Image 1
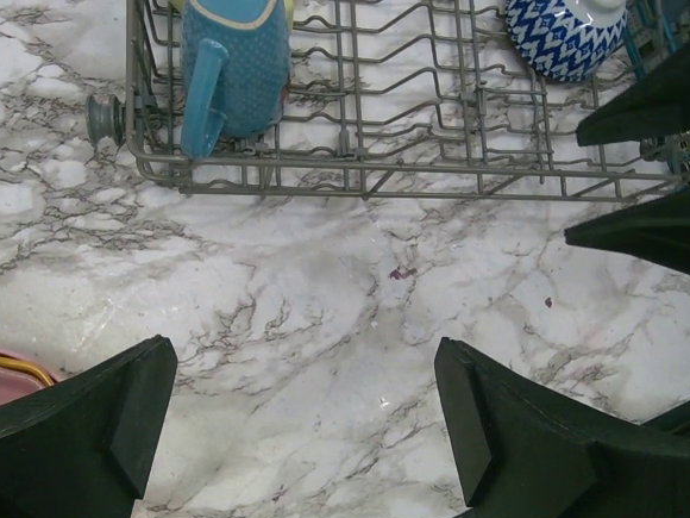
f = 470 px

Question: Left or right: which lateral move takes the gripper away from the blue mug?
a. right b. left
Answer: a. right

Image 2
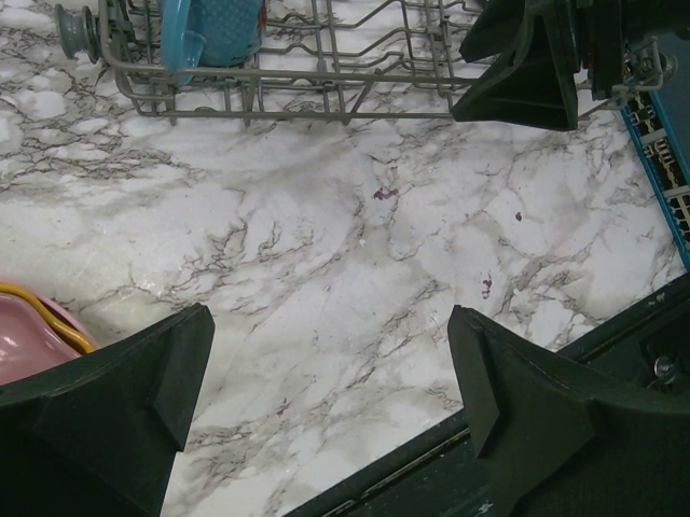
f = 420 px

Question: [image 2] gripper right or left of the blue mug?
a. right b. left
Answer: a. right

